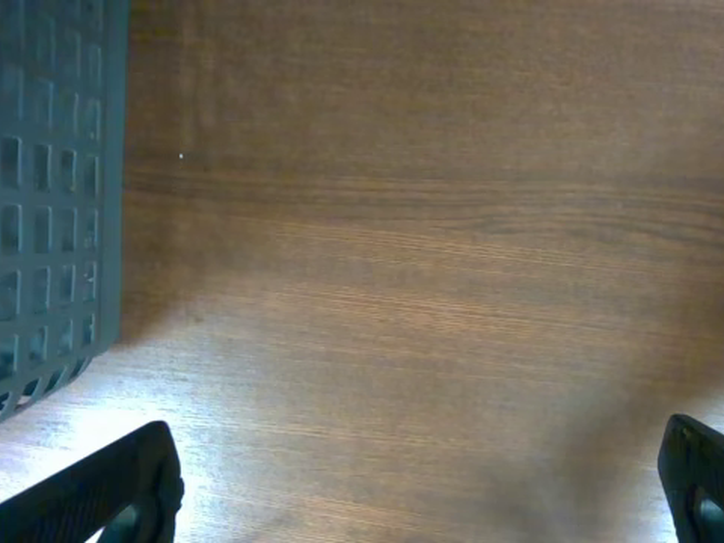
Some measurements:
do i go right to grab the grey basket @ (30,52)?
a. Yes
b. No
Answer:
b
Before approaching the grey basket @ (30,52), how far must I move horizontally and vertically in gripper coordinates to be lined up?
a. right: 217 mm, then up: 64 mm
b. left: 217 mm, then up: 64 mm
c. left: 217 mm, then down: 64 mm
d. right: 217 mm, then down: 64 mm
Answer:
b
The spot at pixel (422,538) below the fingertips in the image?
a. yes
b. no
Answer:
a
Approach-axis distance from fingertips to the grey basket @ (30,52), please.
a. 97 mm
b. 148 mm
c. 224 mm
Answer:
c
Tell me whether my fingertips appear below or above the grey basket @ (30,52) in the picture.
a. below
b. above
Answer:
a
